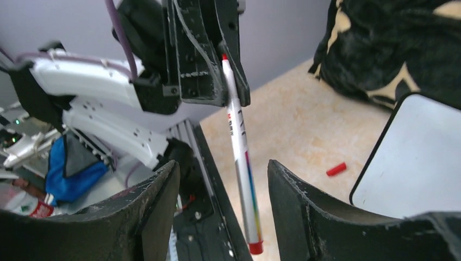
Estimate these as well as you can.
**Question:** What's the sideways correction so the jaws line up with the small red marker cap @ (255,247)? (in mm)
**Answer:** right 18 mm

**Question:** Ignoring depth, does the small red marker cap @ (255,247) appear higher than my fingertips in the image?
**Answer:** no

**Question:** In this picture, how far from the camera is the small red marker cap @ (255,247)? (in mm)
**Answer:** 139 mm

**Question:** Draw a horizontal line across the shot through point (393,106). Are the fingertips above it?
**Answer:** no

